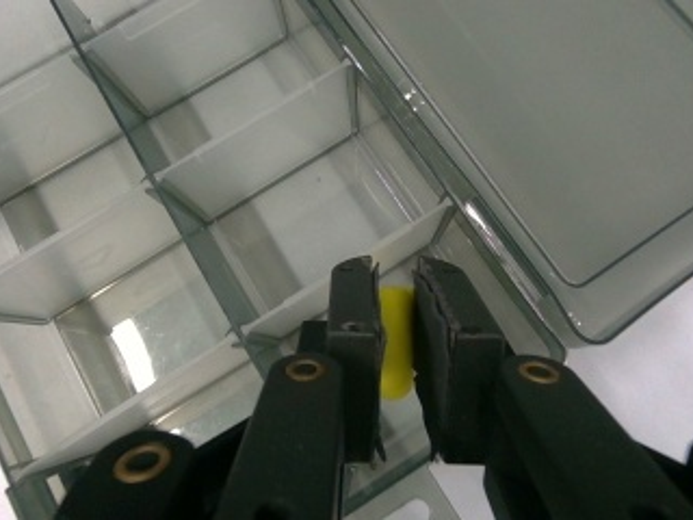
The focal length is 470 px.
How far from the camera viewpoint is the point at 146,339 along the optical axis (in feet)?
0.519

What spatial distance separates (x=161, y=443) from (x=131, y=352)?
0.113 m

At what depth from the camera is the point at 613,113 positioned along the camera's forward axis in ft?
0.541

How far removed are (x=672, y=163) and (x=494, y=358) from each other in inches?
5.35

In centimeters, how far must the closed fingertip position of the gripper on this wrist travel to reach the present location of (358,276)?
2.2

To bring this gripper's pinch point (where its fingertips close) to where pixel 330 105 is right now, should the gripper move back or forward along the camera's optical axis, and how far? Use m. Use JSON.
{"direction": "forward", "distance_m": 0.029}

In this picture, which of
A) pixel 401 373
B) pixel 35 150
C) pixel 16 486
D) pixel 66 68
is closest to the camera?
pixel 401 373

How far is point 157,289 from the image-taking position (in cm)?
16.1

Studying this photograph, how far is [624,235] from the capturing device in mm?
154

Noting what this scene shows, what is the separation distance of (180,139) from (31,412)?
106 mm

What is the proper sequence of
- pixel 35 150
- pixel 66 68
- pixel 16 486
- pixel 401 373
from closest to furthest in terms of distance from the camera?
pixel 401 373 < pixel 16 486 < pixel 66 68 < pixel 35 150

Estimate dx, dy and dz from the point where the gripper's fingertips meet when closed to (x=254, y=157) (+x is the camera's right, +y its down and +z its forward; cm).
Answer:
(-3.7, -3.8, 3.0)

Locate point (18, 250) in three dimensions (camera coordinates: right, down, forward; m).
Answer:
(-0.118, -0.003, 0.167)

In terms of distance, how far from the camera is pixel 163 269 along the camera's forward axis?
0.162 meters

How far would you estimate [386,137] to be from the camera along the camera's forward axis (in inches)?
6.57

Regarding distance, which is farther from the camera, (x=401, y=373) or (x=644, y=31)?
(x=644, y=31)

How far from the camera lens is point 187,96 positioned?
0.175m

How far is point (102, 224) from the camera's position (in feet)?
0.424

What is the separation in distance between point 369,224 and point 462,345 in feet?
0.317

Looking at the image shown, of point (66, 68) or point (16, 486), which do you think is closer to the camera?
point (16, 486)

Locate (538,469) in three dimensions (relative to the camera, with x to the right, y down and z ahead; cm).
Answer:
(2.2, 2.4, 5.3)

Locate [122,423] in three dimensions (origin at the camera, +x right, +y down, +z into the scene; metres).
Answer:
(-0.052, 0.038, 0.108)

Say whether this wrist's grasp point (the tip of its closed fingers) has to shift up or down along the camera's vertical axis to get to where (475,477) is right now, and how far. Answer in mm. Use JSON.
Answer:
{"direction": "down", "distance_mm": 62}

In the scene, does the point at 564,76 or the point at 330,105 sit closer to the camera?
the point at 330,105

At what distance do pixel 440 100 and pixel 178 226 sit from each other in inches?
4.00

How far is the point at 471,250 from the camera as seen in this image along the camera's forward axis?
0.154 m

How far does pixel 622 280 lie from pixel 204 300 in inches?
5.39
